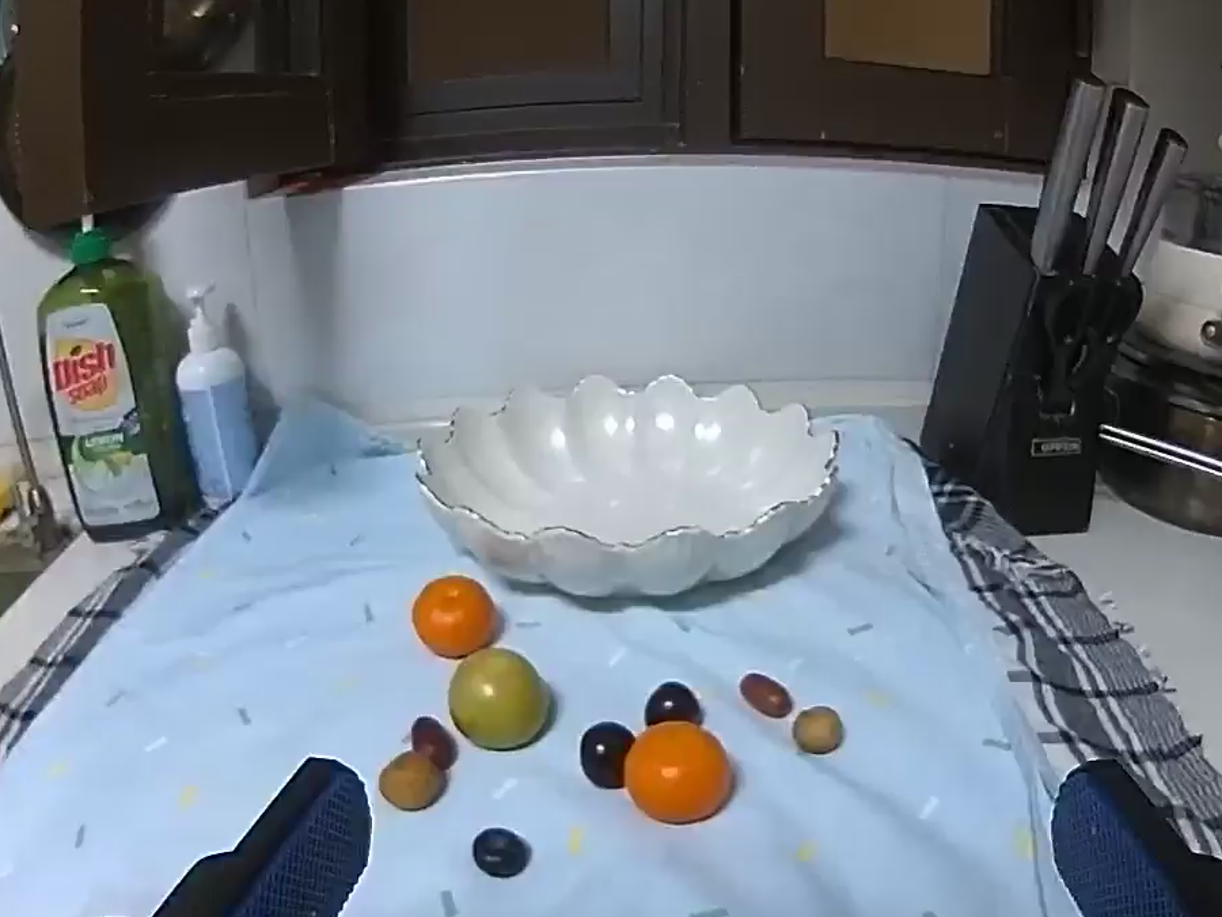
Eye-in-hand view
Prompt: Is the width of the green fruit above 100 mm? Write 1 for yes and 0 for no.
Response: 0

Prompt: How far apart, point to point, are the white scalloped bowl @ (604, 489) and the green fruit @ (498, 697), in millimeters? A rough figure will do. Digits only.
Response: 285

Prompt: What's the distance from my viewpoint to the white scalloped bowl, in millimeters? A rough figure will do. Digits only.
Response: 635

